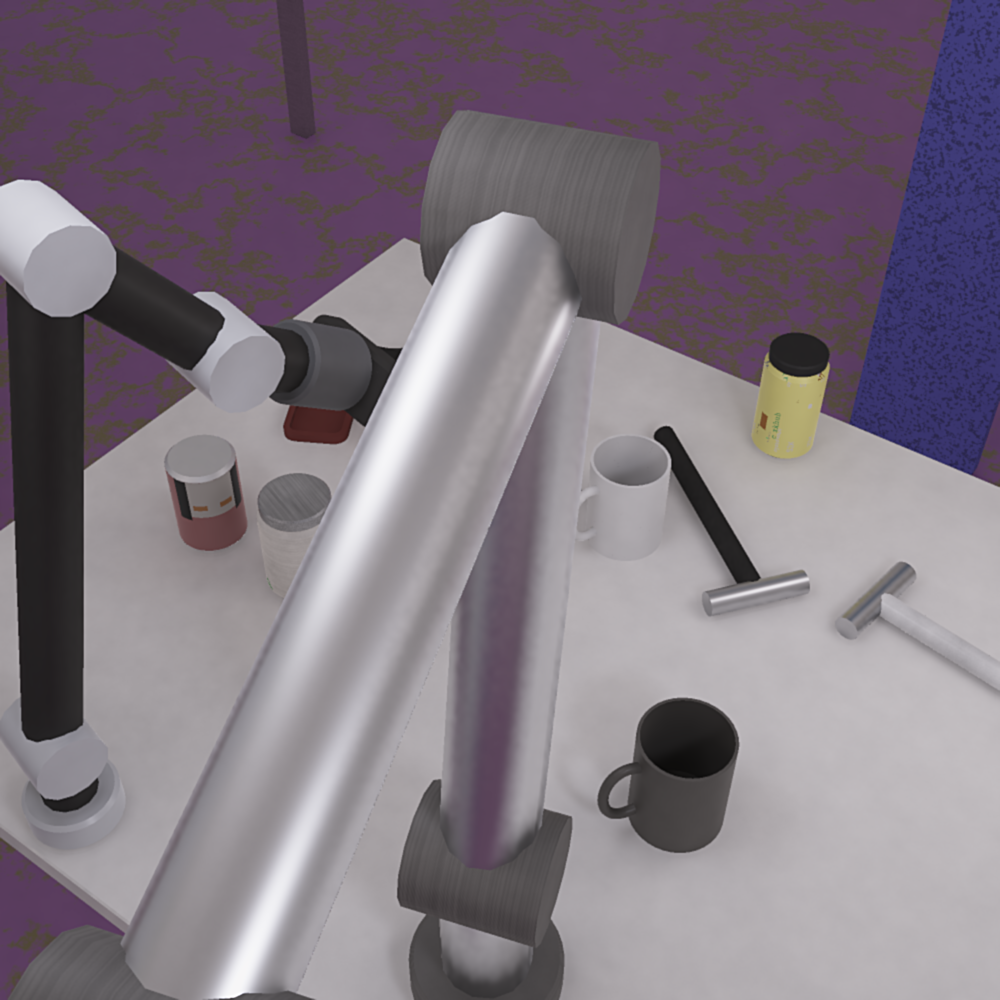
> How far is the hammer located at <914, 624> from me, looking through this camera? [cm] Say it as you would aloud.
one hundred thirty-nine centimetres
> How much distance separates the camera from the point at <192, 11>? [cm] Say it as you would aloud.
four hundred fifty-one centimetres
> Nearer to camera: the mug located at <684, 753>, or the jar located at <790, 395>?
the mug
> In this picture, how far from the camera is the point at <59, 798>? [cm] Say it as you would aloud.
one hundred seventeen centimetres
